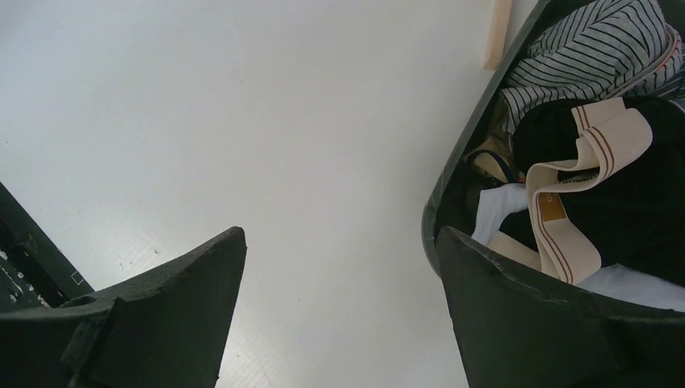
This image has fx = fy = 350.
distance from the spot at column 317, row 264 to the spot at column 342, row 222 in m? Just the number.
0.048

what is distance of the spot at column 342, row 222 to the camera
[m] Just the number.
0.352

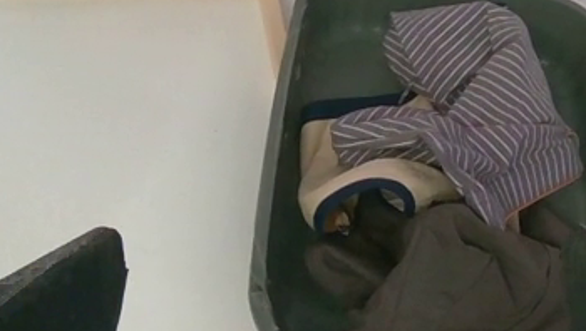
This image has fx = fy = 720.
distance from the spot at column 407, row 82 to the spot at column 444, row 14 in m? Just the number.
0.059

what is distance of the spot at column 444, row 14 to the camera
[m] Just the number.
0.506

